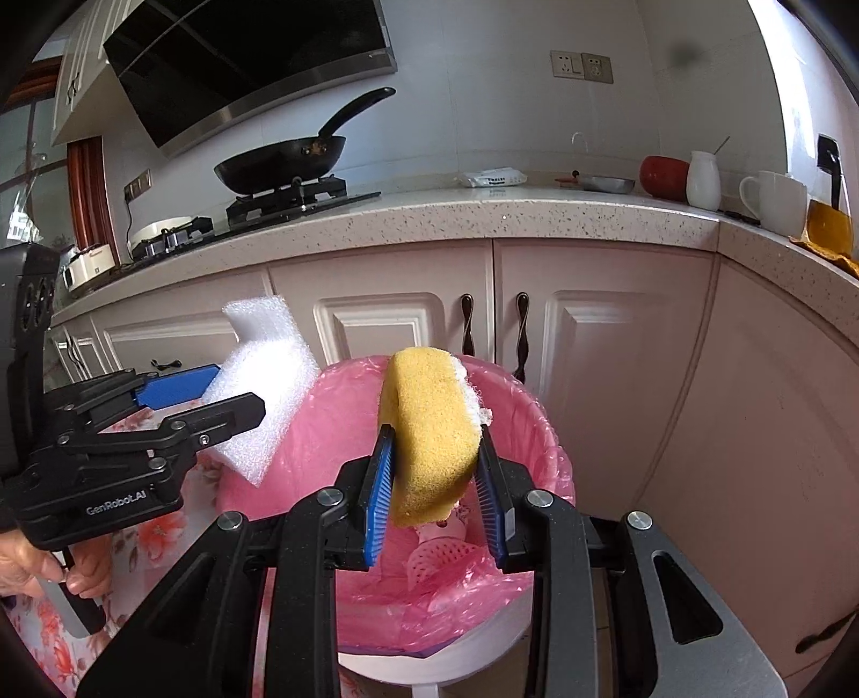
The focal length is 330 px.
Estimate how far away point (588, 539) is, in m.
0.07
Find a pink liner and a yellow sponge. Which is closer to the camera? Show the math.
Pink liner: pixel (343, 419), depth ≈ 31.1 cm
Yellow sponge: pixel (429, 419), depth ≈ 10.9 cm
Depths: 10.9 < 31.1
Answer: yellow sponge
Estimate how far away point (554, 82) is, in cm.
60.8
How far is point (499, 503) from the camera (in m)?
0.08
